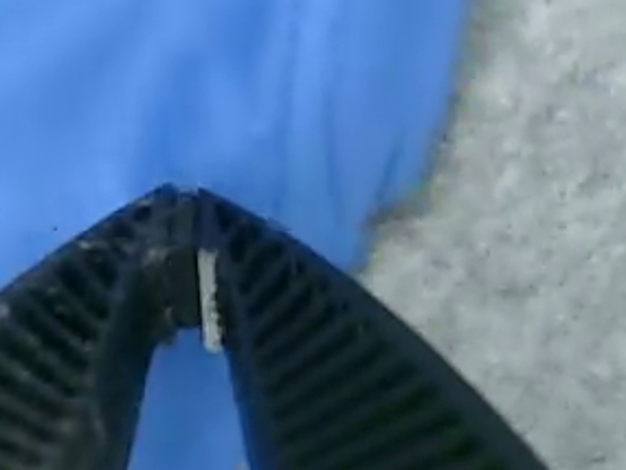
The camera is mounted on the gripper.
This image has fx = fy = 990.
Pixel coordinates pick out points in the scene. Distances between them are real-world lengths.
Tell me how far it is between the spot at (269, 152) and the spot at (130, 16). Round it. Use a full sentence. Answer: The direct distance between the spot at (269, 152) and the spot at (130, 16) works out to 1 in.
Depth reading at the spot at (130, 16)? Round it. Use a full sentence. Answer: Along the camera's viewing axis, the spot at (130, 16) is 5 in out.
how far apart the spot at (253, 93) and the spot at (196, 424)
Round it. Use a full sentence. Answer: The spot at (253, 93) and the spot at (196, 424) sit about 2 in from each other.
